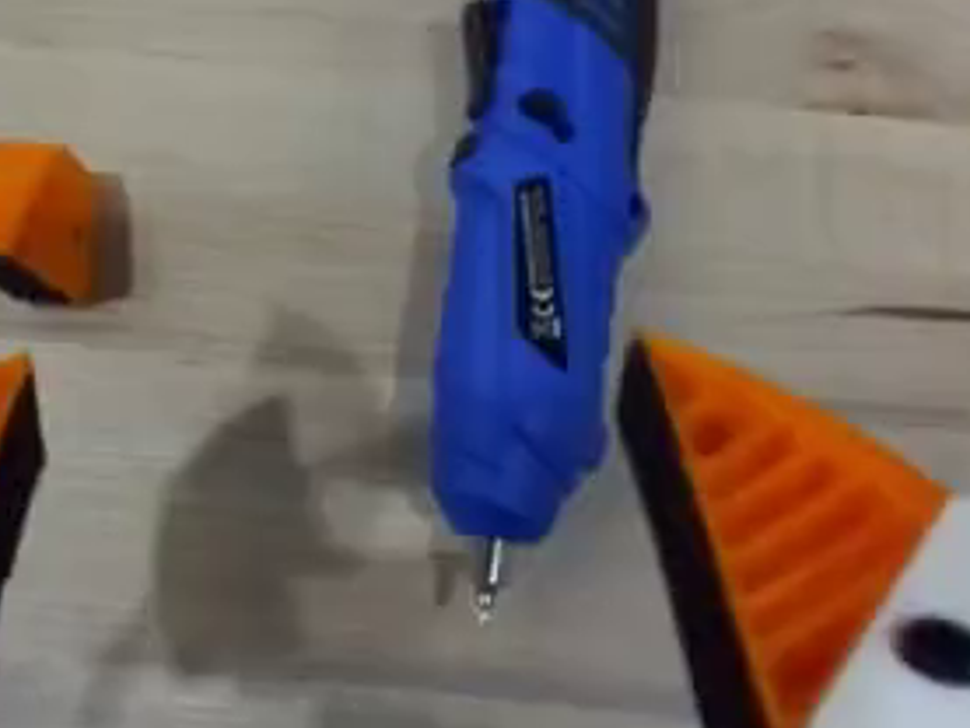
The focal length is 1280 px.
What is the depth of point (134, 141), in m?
0.392
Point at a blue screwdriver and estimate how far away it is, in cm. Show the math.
Position in the image: (562, 26)
Opposite edges: (457, 216), (639, 231)
Span in the image = √((639 − 457)² + (231 − 216)²) = 183 px
Real span ≈ 5.1 cm
Depth = focal length × real span ÷ span in the image = 1280 × 5.1 ÷ 183 = 35.7 cm
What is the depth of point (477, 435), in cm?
33.5
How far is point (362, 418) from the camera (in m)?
0.379
